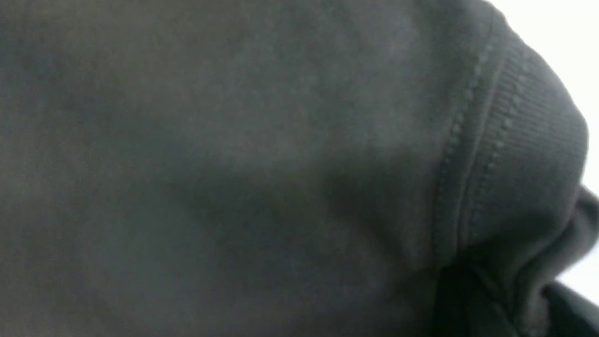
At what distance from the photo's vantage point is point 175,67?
11.8cm

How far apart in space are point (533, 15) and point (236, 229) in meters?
0.08

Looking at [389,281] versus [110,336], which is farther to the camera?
[110,336]

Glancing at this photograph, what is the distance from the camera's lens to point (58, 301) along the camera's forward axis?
0.13 meters

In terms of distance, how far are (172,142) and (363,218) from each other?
0.158ft

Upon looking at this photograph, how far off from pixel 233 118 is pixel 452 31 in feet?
0.17

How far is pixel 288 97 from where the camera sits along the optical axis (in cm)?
11.2

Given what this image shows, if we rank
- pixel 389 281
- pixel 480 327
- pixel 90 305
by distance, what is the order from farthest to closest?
pixel 90 305 > pixel 389 281 > pixel 480 327

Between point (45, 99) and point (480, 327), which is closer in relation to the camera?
point (480, 327)

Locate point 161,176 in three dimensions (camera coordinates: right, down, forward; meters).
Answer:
(-0.033, 0.002, 0.121)

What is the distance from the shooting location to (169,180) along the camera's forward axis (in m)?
0.12

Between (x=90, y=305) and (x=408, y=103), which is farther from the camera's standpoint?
(x=90, y=305)

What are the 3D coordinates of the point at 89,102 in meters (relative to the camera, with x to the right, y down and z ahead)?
(-0.051, -0.016, 0.124)

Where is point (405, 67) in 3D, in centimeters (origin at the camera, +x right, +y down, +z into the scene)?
(2.2, -2.1, 10.5)

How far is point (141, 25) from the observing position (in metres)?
0.12

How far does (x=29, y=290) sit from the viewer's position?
131 mm

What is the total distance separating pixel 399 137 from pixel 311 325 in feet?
0.16

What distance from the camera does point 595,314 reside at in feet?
0.29

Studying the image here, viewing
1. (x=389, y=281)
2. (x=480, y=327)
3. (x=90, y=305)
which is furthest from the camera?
(x=90, y=305)

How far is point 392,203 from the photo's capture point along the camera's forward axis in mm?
104

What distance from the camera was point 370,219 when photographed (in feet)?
0.35

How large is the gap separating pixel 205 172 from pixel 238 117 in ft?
0.05

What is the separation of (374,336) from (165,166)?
0.205ft
